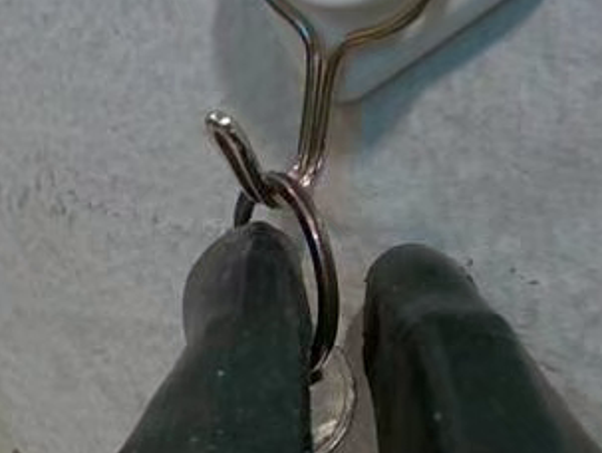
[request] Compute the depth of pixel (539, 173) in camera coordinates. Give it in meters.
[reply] The depth is 0.093 m.
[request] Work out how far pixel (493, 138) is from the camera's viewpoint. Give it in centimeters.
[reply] Roughly 9.6 cm.
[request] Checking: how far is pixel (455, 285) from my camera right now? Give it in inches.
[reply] About 3.9 in.
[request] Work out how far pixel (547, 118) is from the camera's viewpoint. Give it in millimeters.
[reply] It's 91 mm away.
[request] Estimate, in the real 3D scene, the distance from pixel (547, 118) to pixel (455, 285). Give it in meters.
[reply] The distance is about 0.023 m.
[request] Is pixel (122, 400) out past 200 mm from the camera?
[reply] No.
